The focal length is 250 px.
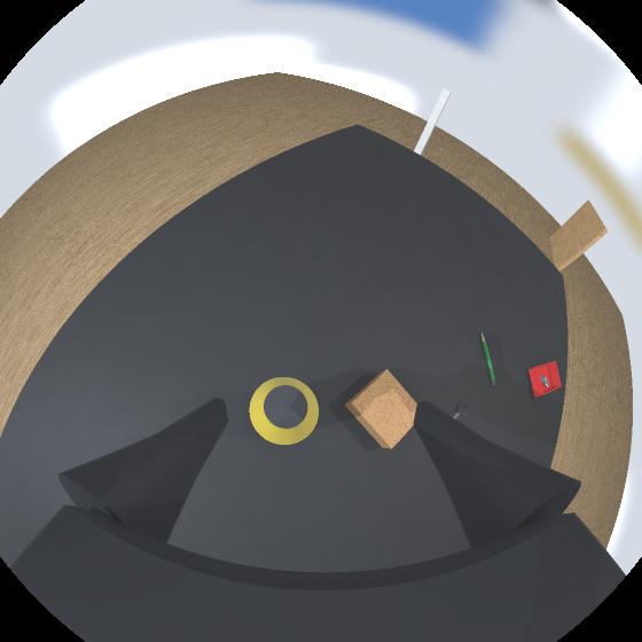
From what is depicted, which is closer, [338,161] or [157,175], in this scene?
[338,161]

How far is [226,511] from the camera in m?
0.236

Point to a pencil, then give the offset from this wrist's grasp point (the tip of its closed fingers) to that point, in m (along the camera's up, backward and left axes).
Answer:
(488, 361), offset (-0.031, -0.274, -0.314)

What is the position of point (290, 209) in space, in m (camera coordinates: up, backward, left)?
(0.222, -0.456, 0.060)

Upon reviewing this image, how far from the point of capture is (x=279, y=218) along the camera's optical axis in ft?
1.447

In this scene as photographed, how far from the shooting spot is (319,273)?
403 mm

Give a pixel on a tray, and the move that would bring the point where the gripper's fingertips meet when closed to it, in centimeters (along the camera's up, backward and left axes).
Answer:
(550, 375), offset (-8.7, -29.7, -55.9)

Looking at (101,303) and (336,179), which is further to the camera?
(336,179)

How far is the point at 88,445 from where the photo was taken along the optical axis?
22.1 centimetres

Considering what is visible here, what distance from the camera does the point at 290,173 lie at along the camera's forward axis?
1.674 feet

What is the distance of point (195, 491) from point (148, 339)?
22.6 cm

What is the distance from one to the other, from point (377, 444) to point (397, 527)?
0.459ft

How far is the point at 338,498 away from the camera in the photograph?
0.268 meters

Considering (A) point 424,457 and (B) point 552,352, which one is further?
(B) point 552,352

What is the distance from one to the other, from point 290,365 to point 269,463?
5.38 inches

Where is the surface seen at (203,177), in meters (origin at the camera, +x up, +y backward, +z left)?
(1.028, -1.426, 0.840)

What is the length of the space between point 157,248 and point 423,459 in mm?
568

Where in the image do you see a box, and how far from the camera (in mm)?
(384,409), 296 mm

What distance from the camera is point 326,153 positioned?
0.579 m

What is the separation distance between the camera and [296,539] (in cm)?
23.4

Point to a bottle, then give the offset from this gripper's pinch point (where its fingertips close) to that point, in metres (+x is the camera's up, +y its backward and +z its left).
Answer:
[283, 410], offset (-0.015, -0.046, 0.025)
